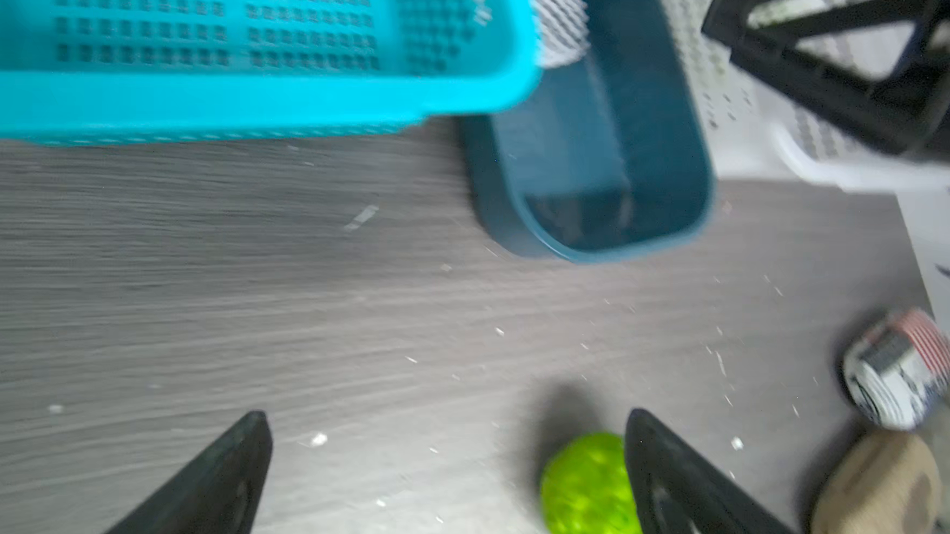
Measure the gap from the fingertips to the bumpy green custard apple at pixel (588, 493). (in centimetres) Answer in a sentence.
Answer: From the fingertips, the distance to the bumpy green custard apple at pixel (588, 493) comes to 14 cm.
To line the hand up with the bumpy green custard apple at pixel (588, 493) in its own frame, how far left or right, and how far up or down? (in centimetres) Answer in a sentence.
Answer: The sideways and vertical offset from the gripper's axis to the bumpy green custard apple at pixel (588, 493) is 8 cm right and 11 cm down.
